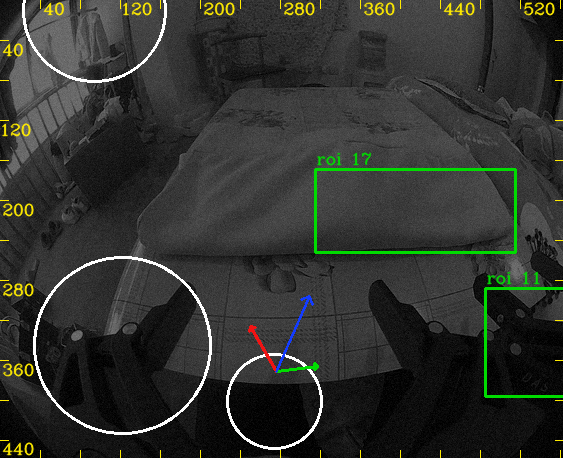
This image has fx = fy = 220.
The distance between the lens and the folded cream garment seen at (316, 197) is 0.218 m.
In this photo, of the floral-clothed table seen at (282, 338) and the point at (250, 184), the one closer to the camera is the floral-clothed table seen at (282, 338).
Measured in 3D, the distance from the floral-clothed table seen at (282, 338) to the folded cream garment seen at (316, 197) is 0.140 m.
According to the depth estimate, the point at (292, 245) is 0.205 m from the camera.
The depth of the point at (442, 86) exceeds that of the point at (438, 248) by 0.330 m.
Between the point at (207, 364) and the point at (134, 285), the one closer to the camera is the point at (207, 364).
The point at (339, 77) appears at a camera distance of 1.662 m.
